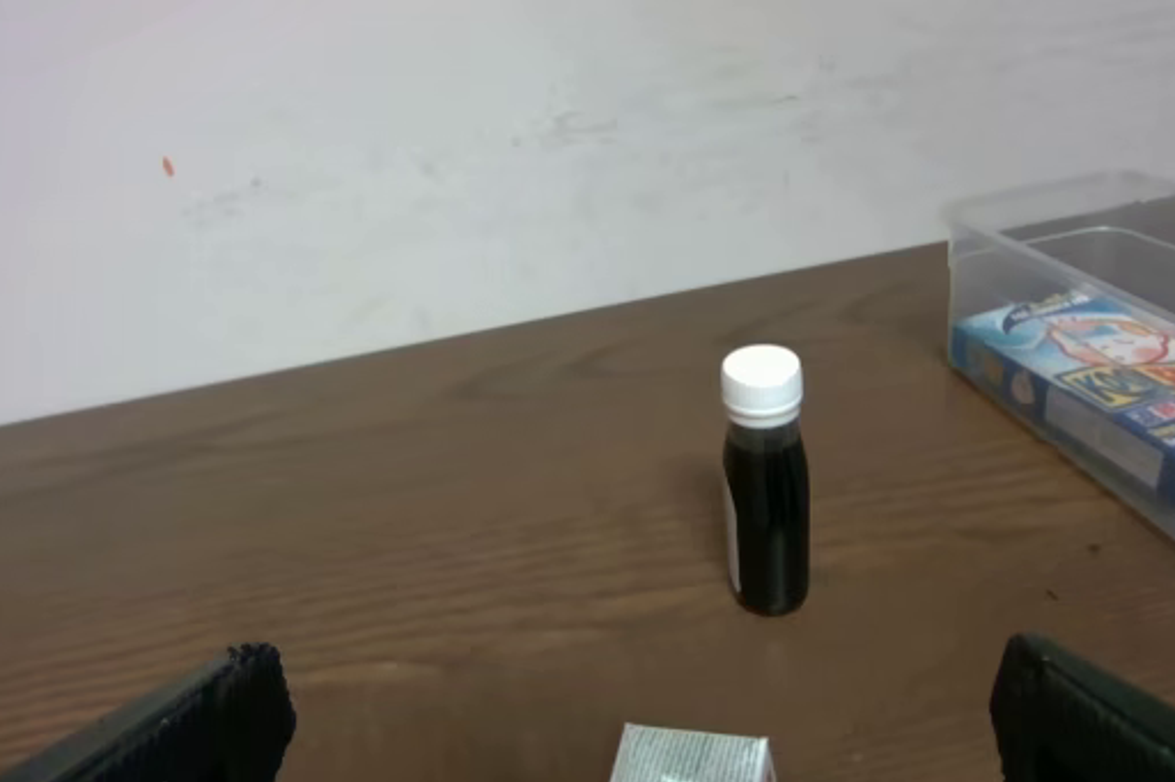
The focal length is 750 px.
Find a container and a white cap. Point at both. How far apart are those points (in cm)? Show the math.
Container: pixel (1171, 278), depth ≈ 41.6 cm
White cap: pixel (763, 368), depth ≈ 27.6 cm
Difference across the image ≈ 26.4 cm
Depth difference = 41.6 - 27.6 = 14.0 cm
Straight-line distance = √(difference across the image² + depth difference²) = √(26.4² + 14.0²) = 29.9 cm
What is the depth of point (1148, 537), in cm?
32.8
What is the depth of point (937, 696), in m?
0.28
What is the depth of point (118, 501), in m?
0.47
